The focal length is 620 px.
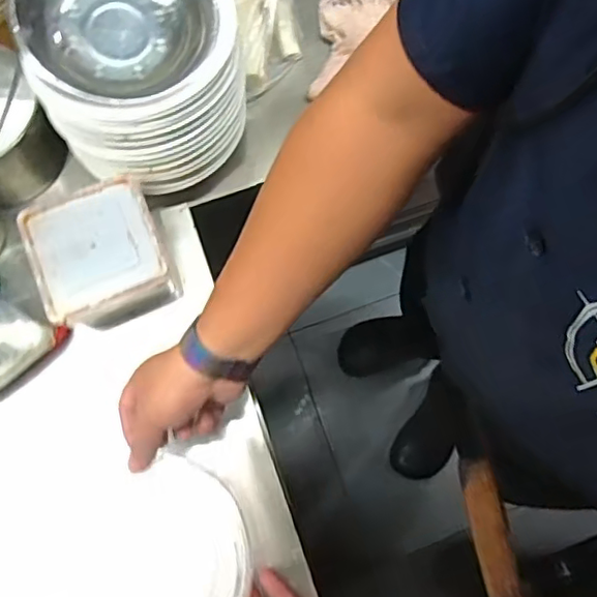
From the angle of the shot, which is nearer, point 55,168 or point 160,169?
point 160,169

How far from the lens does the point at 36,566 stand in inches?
25.59

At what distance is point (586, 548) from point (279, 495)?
34.7cm

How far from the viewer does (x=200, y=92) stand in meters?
0.568

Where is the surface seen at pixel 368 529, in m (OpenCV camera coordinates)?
(0.146, 0.467, 1.358)

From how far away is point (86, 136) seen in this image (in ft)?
1.887

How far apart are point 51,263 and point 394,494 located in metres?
1.014

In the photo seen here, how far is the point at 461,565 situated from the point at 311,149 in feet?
3.228

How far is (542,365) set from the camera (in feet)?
1.172

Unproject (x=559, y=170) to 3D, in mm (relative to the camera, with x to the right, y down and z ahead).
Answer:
(125, -63, 290)

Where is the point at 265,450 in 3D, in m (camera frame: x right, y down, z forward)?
(-0.033, 0.148, 0.647)

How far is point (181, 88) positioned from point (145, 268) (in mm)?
172

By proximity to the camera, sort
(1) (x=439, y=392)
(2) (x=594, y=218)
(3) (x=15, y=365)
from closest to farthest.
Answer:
(2) (x=594, y=218) < (3) (x=15, y=365) < (1) (x=439, y=392)

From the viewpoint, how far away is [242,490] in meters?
0.633

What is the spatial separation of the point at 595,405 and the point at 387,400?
3.687 ft

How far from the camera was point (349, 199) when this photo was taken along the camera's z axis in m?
0.405

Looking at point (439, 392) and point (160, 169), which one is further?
point (439, 392)

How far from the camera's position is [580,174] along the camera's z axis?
273 millimetres

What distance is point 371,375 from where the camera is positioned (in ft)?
4.756

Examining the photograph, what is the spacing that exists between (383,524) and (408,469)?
12.1 centimetres

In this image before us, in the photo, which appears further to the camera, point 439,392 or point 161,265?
point 439,392

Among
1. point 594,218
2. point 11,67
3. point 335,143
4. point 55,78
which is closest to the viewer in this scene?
point 594,218

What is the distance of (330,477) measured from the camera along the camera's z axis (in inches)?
55.34
